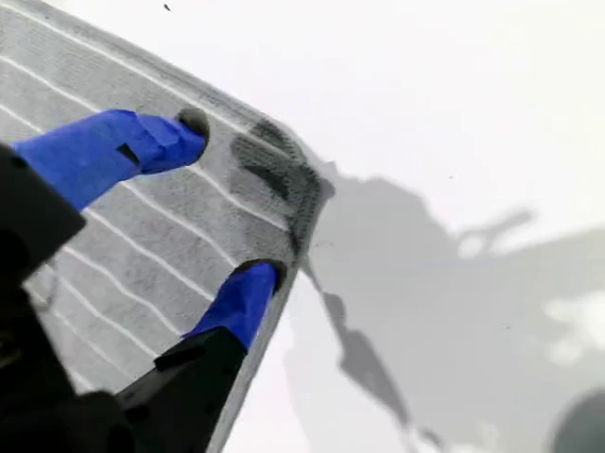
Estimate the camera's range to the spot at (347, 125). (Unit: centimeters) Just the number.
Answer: 15.4
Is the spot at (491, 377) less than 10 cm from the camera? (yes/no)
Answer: No
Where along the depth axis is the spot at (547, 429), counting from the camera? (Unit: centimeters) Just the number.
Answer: 13.3
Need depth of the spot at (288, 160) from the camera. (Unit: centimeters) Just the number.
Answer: 16.1
